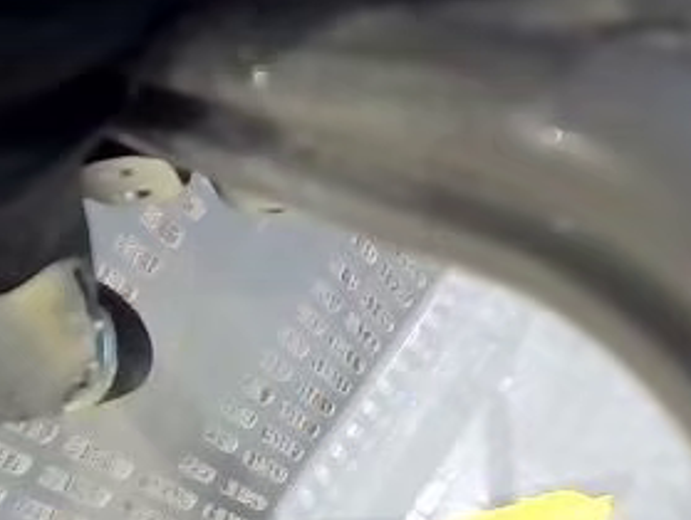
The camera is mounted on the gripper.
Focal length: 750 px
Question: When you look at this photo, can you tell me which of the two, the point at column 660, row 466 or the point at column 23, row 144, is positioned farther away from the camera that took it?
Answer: The point at column 660, row 466, I'd say.

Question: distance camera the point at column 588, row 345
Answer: The point at column 588, row 345 sits about 31.9 centimetres away.

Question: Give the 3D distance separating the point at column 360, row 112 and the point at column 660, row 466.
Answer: Looks like 26.8 centimetres.

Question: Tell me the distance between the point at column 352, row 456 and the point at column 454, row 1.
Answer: Close to 27.9 centimetres.

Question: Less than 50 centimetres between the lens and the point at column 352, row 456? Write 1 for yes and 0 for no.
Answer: 1

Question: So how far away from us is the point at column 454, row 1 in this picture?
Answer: Close to 6.1 centimetres.

